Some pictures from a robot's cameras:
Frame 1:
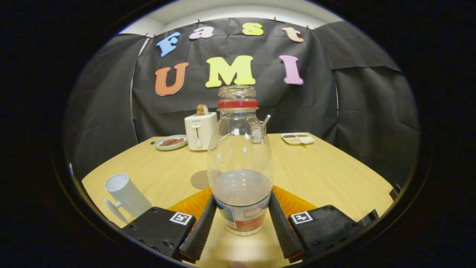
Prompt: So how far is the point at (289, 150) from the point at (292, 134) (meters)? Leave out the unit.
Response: 0.204

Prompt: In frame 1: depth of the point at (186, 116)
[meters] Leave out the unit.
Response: 0.793

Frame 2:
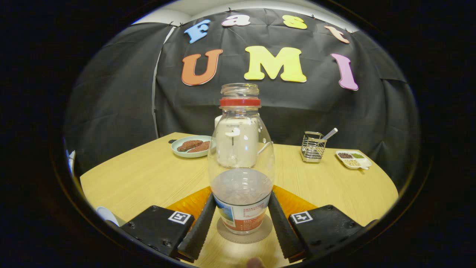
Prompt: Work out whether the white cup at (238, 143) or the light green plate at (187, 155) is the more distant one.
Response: light green plate

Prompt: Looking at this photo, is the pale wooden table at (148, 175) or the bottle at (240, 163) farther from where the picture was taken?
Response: pale wooden table

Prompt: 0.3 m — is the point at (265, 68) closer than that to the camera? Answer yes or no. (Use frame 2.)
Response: no

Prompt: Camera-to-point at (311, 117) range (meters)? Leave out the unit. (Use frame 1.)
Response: 0.775

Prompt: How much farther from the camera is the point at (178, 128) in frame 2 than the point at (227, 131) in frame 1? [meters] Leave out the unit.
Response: 0.714

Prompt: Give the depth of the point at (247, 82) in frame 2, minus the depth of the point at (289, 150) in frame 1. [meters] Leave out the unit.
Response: 0.127

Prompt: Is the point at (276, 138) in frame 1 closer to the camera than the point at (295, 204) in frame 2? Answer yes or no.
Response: no

